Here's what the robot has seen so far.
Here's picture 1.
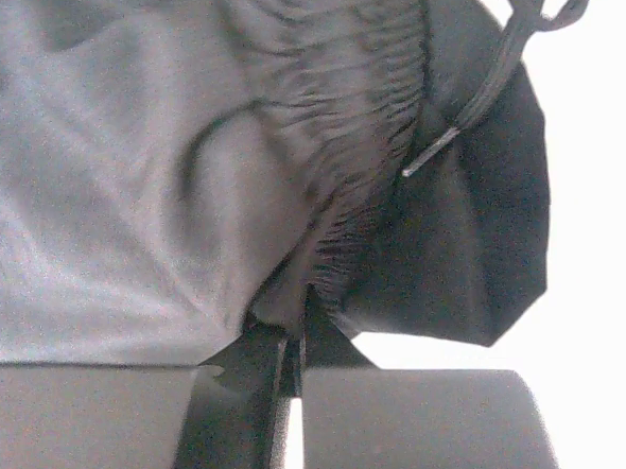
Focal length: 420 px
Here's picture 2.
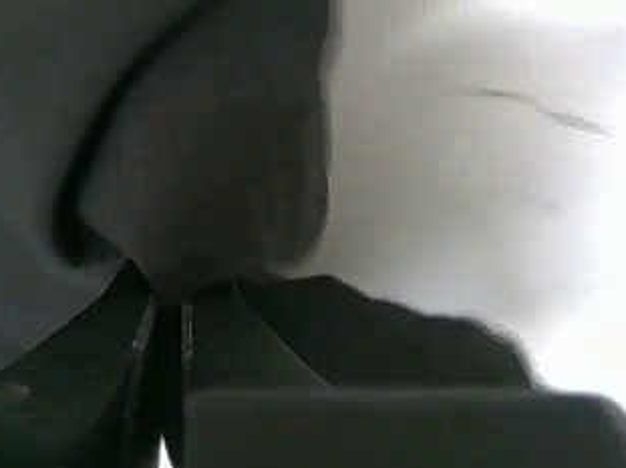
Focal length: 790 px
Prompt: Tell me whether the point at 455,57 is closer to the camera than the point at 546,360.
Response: yes

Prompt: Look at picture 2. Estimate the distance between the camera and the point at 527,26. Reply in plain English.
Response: The camera is 20.2cm from the point at 527,26.

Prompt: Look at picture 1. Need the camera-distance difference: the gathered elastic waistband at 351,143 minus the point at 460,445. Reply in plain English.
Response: 8.7cm behind.

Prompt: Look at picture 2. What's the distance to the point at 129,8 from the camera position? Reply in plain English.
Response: Maybe 17.0cm.

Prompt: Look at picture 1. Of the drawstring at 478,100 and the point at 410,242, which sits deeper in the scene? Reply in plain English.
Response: The point at 410,242 sits farther back.

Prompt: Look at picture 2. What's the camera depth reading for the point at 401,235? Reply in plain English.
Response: Close to 24.5cm.

